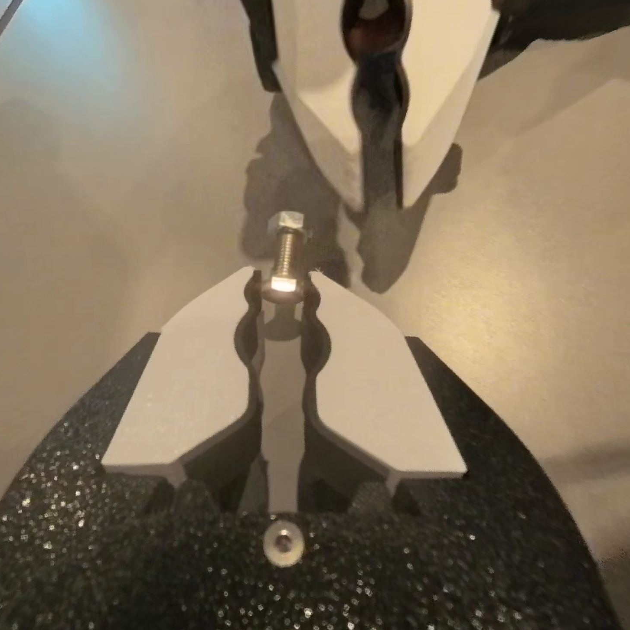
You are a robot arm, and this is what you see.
Would pixel column 266, row 43 be more than 6.4 inches from the camera in this shot? True or false?
False
How far does the camera sit from pixel column 484, row 221 (inches)?
6.3 inches
Which is the more faraway one, pixel column 310, row 199 or pixel column 419, row 309?
Pixel column 310, row 199
